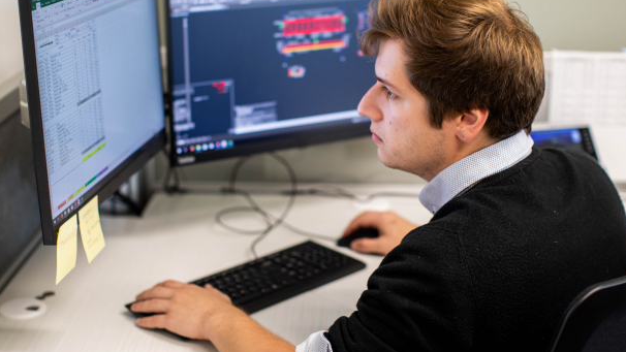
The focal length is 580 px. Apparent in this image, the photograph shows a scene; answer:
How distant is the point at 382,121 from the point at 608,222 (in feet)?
1.17

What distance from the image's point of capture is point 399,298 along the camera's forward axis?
0.66 meters

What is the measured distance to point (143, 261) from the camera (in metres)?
1.12

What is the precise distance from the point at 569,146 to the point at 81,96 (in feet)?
3.57

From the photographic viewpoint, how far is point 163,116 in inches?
48.0

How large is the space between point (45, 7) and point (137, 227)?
0.60 m

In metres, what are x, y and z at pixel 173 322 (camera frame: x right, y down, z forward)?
(-0.21, 0.22, 0.88)

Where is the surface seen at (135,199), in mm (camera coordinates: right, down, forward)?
(-404, 54, 1325)

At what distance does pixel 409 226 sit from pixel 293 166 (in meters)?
0.43

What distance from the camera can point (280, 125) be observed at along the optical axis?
50.5 inches

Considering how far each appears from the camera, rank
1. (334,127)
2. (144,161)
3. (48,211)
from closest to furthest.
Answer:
(48,211)
(144,161)
(334,127)

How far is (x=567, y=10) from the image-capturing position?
141 cm

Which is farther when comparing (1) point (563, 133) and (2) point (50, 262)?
(1) point (563, 133)

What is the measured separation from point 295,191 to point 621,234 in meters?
0.82

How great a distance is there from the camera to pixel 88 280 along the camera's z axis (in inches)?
41.0

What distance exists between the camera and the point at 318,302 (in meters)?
0.99

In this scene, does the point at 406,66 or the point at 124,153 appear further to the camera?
the point at 124,153

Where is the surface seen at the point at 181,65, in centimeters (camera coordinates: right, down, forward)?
(-27, -22, 117)

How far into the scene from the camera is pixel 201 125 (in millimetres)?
1210

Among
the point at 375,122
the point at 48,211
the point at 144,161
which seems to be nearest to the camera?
the point at 48,211

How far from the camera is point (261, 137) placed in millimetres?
1268

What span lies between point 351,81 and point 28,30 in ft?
2.47

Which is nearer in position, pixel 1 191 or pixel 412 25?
pixel 412 25
